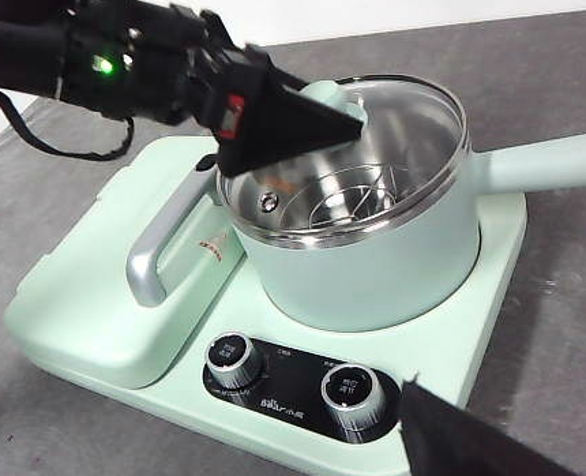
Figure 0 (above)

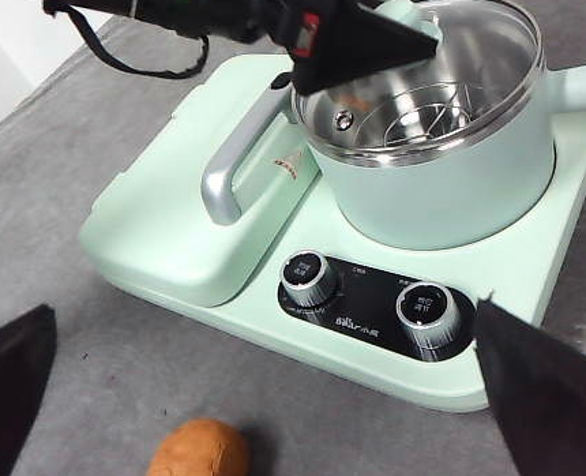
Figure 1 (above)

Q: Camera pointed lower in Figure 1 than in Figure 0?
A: yes
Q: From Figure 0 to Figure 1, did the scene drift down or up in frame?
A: up
